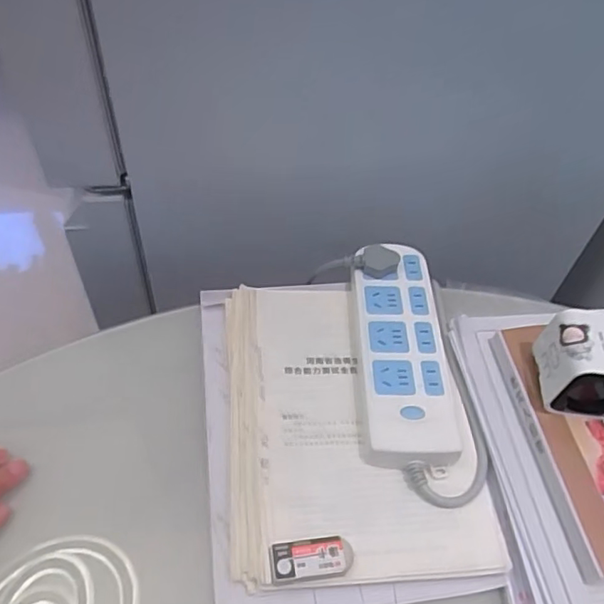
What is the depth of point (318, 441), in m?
0.472
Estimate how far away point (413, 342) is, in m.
0.495
